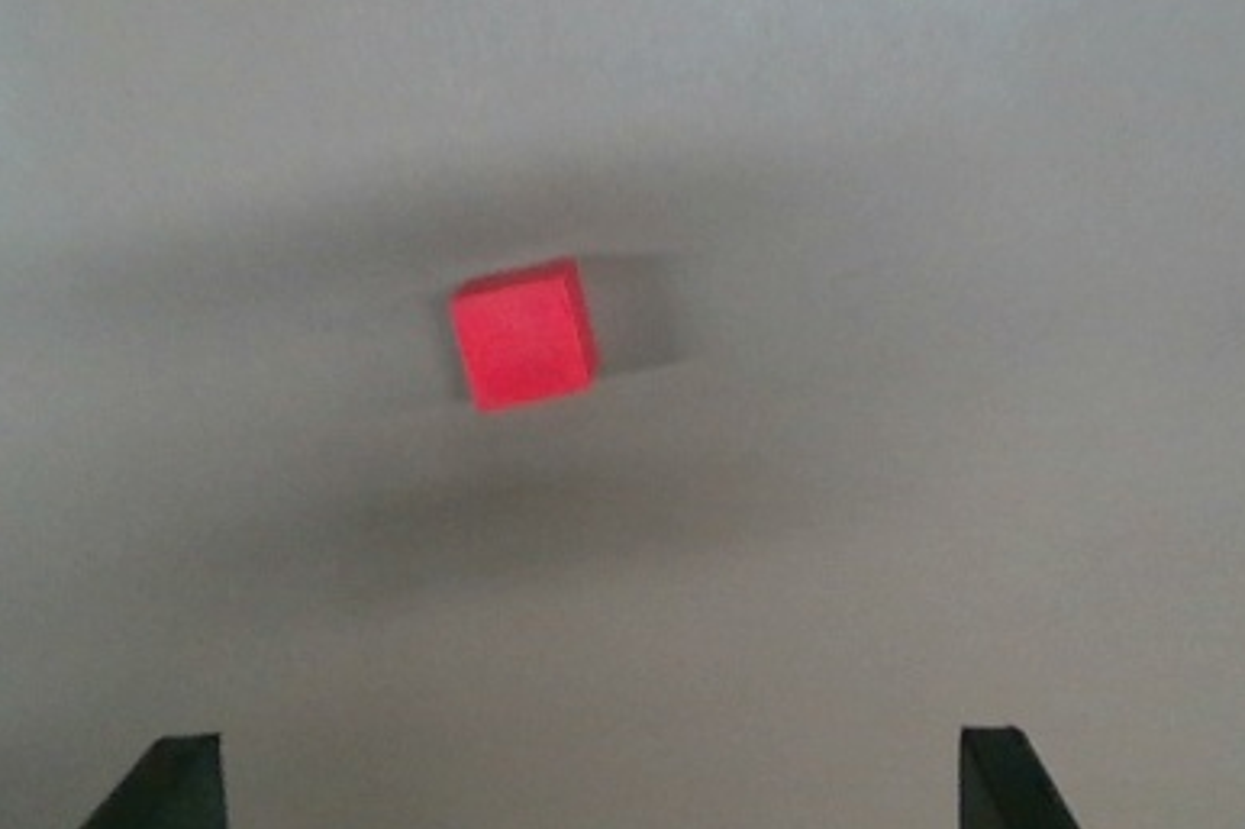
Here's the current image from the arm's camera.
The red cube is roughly 1.5 inches across.
